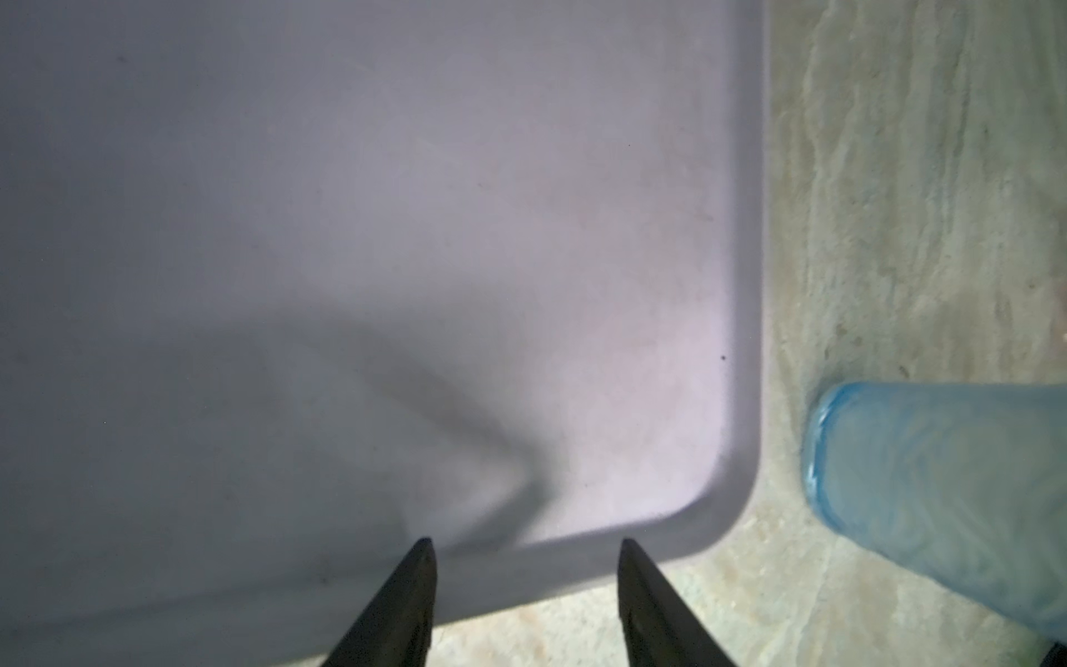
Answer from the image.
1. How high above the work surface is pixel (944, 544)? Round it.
About 0.04 m.
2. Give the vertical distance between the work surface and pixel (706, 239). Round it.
About 0.00 m.
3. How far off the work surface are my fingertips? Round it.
About 0.02 m.
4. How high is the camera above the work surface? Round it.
About 0.11 m.
